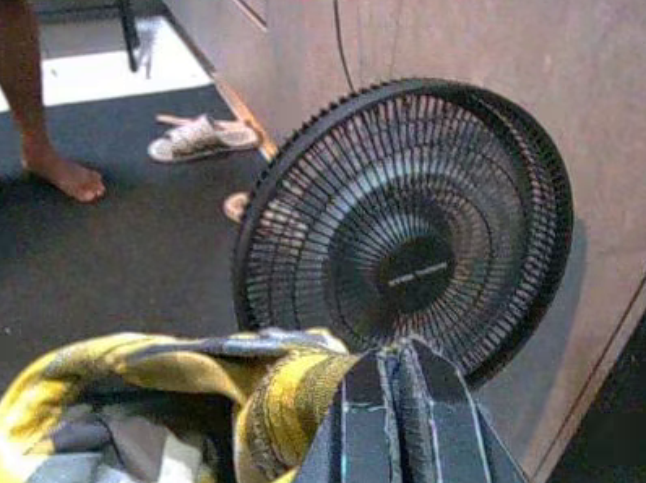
* **measured depth of pixel column 338, row 427 (inches):** 3
* **lens-to-pixel column 419, row 98 distance (inches):** 22
* **depth of pixel column 226, row 120 (inches):** 58
* **range pixel column 338, row 427 to pixel column 226, row 120 (inches):** 57
* **estimated depth of pixel column 531, row 192 (inches):** 25
* **range to pixel column 317, row 472 (inches):** 3
* **nearest pick (pixel column 292, row 221, pixel column 617, row 286):** pixel column 292, row 221
